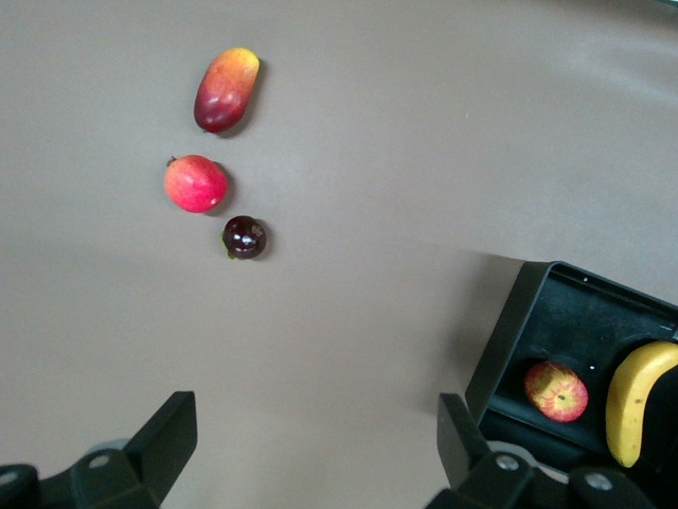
sensor-to-box at (x=519, y=328) distance = 49.4 cm
real distance the box at (x=519, y=328) to point (x=649, y=107) = 35.1 cm
Euclidean distance point (x=265, y=285) to point (x=571, y=27) = 55.1 cm
point (x=351, y=194) depth estimate = 58.7 cm
point (x=200, y=316) to point (x=220, y=250) straight line = 10.6 cm
viewer distance to point (x=649, y=107) = 54.5 cm
point (x=171, y=214) camera distance = 61.2 cm
point (x=265, y=285) distance from lens = 61.1 cm
